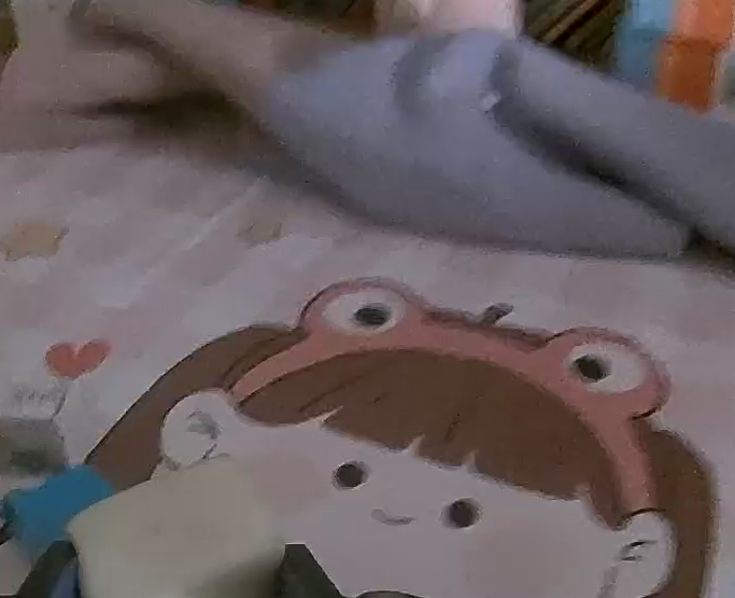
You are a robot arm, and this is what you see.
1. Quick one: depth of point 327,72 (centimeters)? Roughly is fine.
36 cm
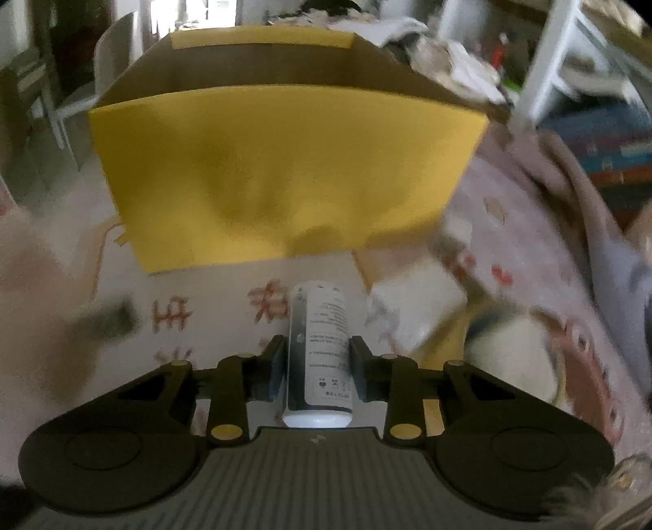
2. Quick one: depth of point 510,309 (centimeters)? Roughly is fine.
15 cm
